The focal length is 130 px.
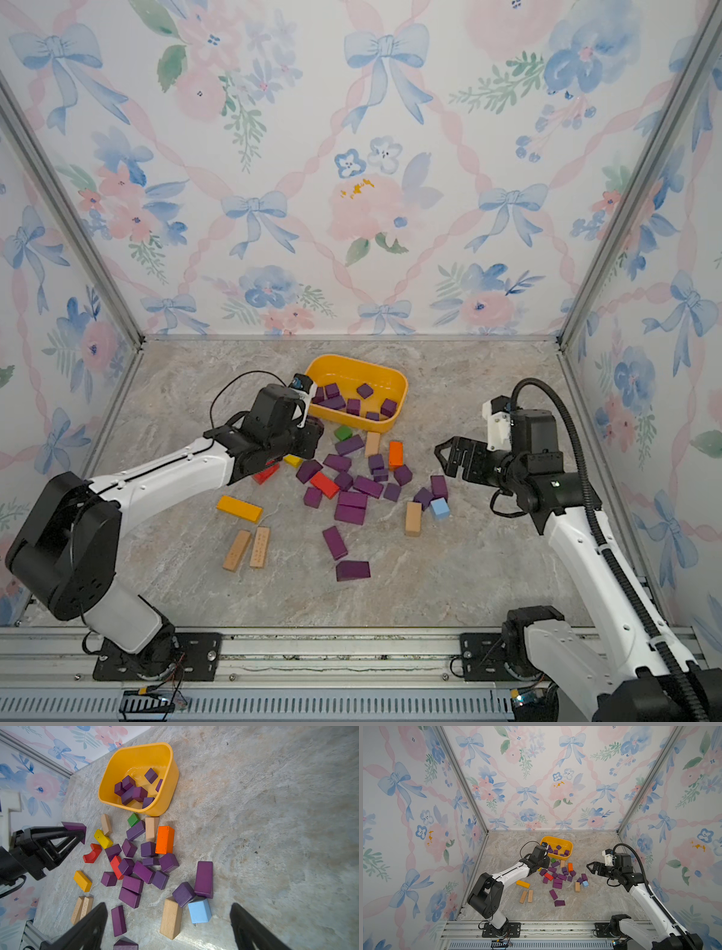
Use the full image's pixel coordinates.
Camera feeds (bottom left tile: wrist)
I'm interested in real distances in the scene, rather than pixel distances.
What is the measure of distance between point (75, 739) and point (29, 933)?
844 mm

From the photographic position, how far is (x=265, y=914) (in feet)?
0.695

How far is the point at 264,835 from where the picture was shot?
236mm

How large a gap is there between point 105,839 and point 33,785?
606mm

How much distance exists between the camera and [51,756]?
2.197ft

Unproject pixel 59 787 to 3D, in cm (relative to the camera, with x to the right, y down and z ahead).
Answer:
(-66.4, -27.8, 75.0)

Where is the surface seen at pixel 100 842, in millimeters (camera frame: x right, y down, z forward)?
(-249, 17, 442)

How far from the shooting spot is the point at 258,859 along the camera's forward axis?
0.232m

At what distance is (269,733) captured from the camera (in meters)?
0.271

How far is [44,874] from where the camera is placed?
234mm

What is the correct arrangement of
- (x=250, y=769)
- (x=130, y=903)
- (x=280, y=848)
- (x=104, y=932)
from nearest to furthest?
(x=280, y=848) → (x=250, y=769) → (x=130, y=903) → (x=104, y=932)

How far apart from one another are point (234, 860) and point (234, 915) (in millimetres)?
183

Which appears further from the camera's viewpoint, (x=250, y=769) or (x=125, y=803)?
(x=125, y=803)

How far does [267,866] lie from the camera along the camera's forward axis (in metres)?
0.224

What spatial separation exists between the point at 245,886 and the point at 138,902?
9.99 inches

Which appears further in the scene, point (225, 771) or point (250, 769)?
point (225, 771)

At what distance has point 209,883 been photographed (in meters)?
0.247
